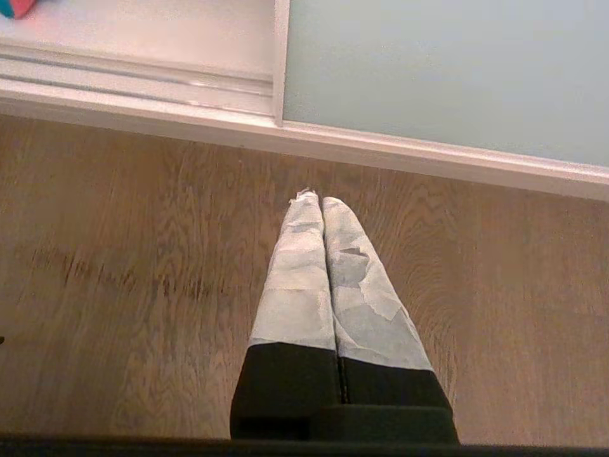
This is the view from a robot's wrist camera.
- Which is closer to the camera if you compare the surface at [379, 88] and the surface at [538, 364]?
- the surface at [379, 88]
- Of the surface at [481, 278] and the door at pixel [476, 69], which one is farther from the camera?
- the surface at [481, 278]
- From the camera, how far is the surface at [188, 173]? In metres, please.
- about 0.727 m
